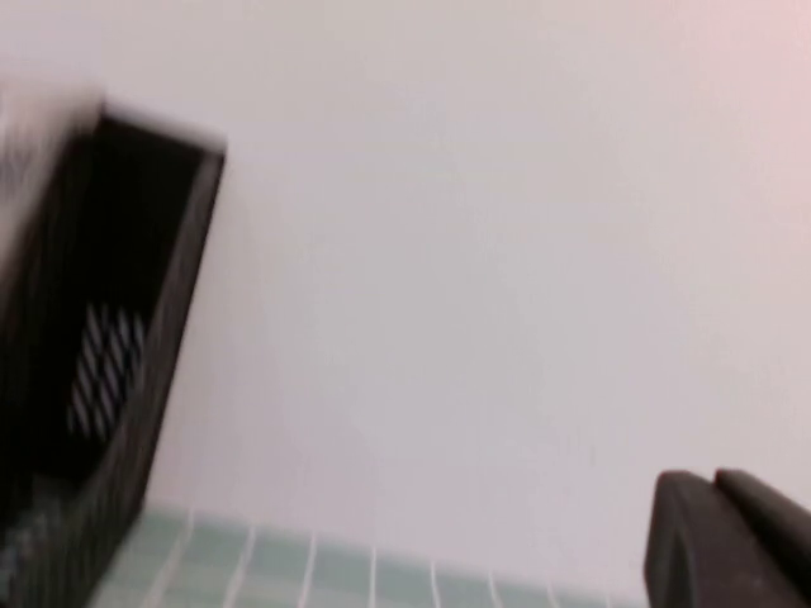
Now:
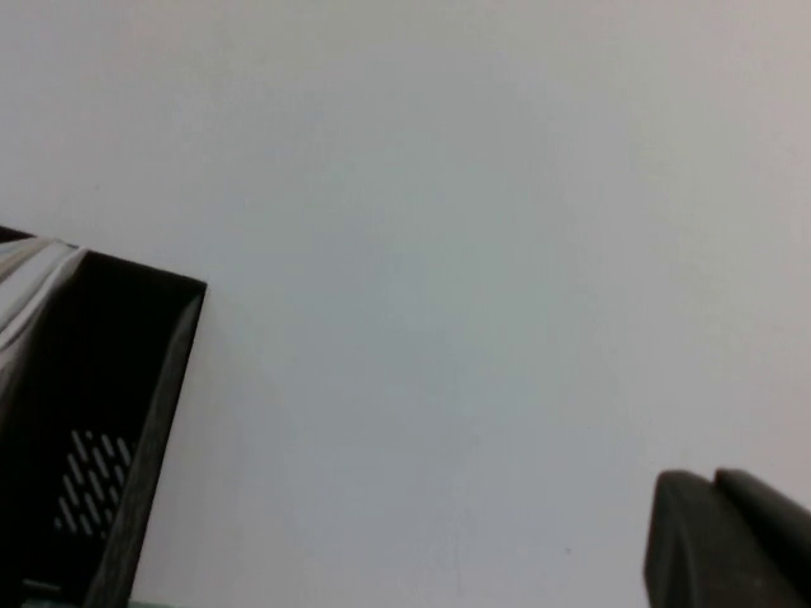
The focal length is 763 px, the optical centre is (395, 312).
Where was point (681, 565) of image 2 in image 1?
on the gripper
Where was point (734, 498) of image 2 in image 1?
on the gripper
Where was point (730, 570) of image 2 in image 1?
on the gripper
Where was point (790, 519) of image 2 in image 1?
on the gripper
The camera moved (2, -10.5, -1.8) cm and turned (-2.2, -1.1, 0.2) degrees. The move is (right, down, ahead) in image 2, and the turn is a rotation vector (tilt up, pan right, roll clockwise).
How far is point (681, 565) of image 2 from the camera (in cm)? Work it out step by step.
Match in image 1: it moves with the camera, so can't triangulate
Depth by eye ~ 10.0 cm
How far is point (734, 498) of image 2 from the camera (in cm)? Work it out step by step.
Match in image 1: it moves with the camera, so can't triangulate
Depth by eye ~ 10.2 cm
